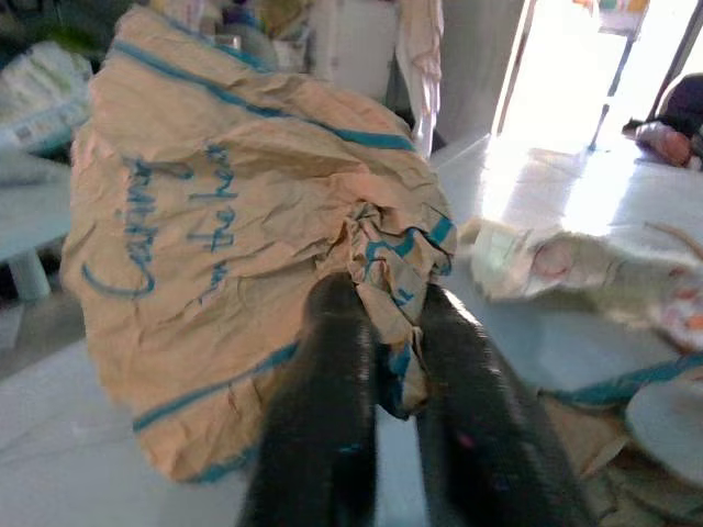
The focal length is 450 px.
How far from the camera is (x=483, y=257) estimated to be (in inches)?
10.12

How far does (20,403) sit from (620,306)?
0.250m

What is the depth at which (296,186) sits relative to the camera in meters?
0.118

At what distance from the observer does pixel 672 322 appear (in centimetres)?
21.2

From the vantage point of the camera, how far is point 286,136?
4.57 inches

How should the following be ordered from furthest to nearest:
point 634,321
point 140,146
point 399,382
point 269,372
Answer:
point 634,321 > point 140,146 > point 269,372 > point 399,382

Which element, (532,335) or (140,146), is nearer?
(140,146)

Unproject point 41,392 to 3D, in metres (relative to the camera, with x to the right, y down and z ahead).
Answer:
(-0.094, 0.038, 0.132)

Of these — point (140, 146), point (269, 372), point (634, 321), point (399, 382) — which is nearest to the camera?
point (399, 382)

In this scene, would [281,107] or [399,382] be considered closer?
[399,382]

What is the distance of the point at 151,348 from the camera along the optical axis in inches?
4.44

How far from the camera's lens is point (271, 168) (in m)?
0.118

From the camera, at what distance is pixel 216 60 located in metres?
0.123

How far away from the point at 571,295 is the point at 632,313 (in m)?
0.030

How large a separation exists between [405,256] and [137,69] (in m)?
0.094

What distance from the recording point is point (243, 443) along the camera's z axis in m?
0.093

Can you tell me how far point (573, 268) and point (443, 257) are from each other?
0.518 ft

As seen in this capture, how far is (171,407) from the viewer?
10.8 centimetres

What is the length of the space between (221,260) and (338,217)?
3.2 cm

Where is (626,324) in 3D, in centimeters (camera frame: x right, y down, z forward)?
(13.5, 3.0, 22.2)

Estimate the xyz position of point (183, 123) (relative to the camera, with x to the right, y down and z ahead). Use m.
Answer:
(-0.047, -0.038, 0.120)

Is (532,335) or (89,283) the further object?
(532,335)
